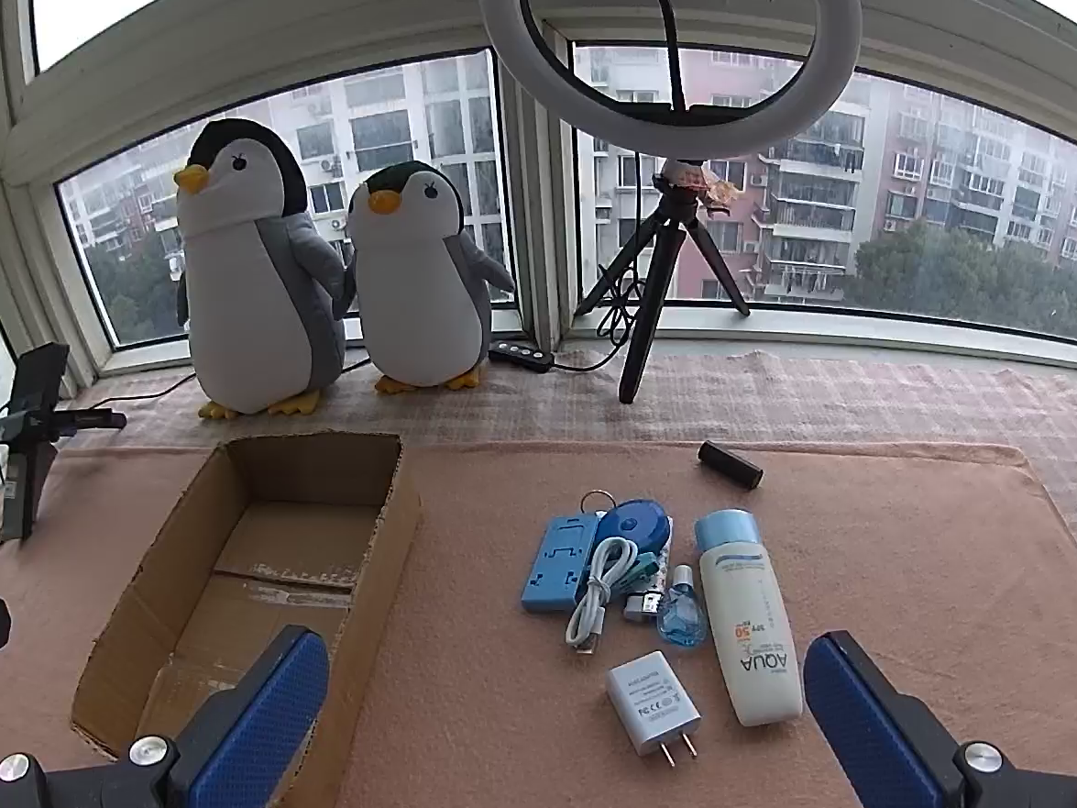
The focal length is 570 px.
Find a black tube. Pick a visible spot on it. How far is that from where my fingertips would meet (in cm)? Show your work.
Where the fingertips would meet: at (568, 623), depth ≈ 12.9 cm
Black tube: at (731, 463), depth ≈ 41.7 cm
Forward = object depth − fingertip depth = 41.7 − 12.9 = 28.8 cm
Right of the fingertips ≈ 12.6 cm
Down from the fingertips ≈ -4.0 cm
Total distance = √(forward² + right² + down²) = √(28.8² + 12.6² + (-4.0)²) = 31.7 cm
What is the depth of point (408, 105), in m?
0.46
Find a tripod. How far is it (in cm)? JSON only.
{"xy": [672, 23], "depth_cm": 30.2}
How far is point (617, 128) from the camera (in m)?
0.37
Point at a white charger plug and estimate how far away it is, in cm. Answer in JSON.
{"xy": [653, 702], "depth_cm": 27.1}
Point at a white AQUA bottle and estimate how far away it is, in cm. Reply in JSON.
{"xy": [749, 619], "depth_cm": 29.9}
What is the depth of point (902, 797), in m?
0.06
